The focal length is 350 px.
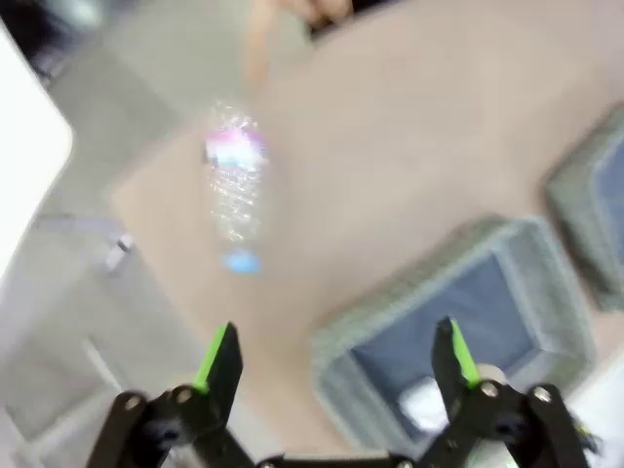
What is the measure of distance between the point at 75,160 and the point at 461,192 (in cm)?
153.1

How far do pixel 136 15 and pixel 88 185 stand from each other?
0.818 m

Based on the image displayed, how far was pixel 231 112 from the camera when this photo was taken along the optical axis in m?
0.377

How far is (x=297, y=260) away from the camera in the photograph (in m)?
0.383

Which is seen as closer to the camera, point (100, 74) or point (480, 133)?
point (480, 133)

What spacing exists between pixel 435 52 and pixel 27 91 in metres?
0.764

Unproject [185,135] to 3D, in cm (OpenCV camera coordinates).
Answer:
(-15.0, -12.1, 37.8)

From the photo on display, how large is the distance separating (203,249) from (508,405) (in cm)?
35.2

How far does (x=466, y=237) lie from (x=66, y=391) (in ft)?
5.958

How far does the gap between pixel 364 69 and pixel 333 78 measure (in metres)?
0.038

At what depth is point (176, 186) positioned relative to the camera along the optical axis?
0.380 m

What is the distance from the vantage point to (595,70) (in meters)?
0.377

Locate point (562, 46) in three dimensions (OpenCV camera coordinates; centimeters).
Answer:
(36.8, -28.9, 37.6)

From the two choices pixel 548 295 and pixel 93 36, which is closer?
pixel 548 295

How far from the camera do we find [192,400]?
0.095m

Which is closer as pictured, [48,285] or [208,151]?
[208,151]

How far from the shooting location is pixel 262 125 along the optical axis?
0.378 m

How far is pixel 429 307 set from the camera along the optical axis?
1.238 feet

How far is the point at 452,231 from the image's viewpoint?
0.381m

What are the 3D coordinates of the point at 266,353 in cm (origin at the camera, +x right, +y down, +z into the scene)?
(-5.5, 12.9, 38.7)

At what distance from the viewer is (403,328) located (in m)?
0.378
